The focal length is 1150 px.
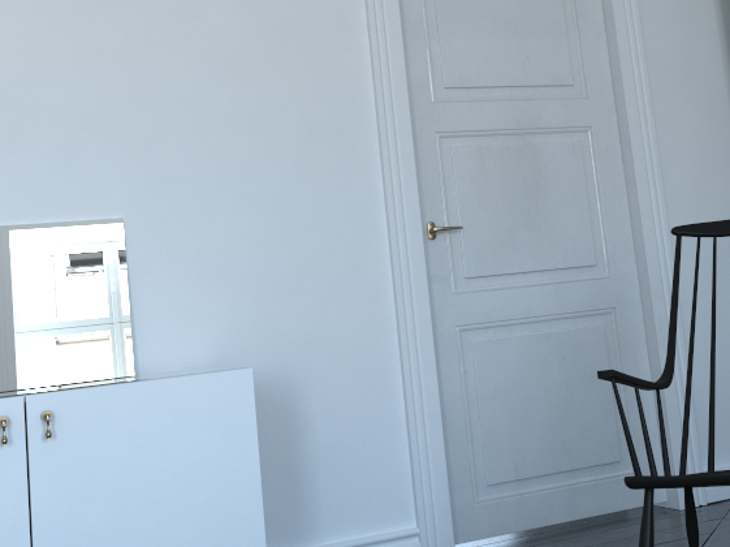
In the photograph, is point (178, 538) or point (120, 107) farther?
point (120, 107)

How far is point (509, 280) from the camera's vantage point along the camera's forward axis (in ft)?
14.1

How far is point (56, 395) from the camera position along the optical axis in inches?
125

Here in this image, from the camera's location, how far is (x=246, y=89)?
3.97 metres

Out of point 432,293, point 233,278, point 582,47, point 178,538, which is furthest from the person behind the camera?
point 582,47

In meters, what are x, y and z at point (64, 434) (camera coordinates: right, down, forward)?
(-0.78, 0.41, 3.17)

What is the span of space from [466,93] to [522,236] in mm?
585

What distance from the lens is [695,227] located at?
11.0 ft

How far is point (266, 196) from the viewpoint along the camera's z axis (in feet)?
13.0

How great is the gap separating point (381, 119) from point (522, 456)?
1.33 m

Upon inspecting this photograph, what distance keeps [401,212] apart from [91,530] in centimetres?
151

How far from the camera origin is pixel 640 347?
14.6 feet

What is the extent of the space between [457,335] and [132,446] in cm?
140

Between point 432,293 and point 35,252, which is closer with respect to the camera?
point 35,252

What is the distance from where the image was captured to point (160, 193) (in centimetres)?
386

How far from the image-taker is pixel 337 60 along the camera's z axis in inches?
161

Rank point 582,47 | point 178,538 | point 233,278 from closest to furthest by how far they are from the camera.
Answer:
point 178,538, point 233,278, point 582,47

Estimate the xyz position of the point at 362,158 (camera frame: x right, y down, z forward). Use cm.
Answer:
(-1, -41, 409)

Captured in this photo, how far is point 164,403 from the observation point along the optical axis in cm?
326

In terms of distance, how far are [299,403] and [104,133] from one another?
3.61ft

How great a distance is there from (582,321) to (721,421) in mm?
696

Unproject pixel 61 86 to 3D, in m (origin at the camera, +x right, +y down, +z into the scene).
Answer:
(-0.98, -0.61, 3.78)

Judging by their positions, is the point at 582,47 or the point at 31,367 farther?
the point at 582,47
